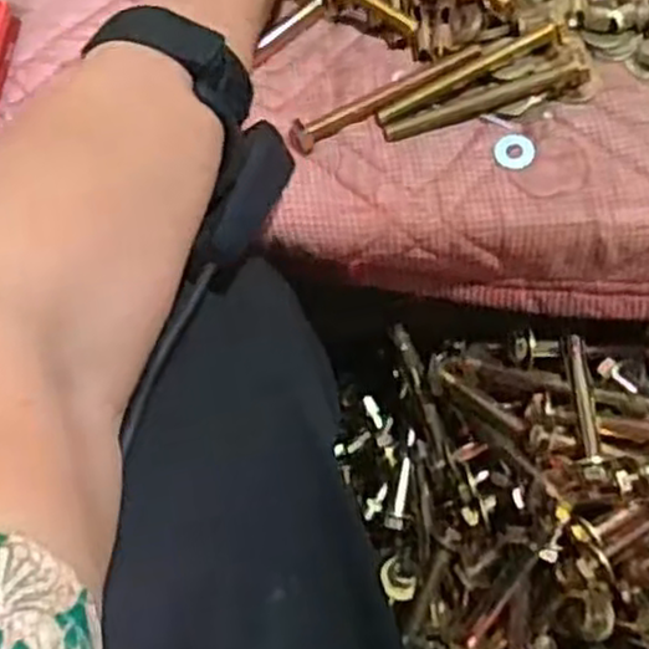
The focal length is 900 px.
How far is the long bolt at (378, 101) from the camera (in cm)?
46.9
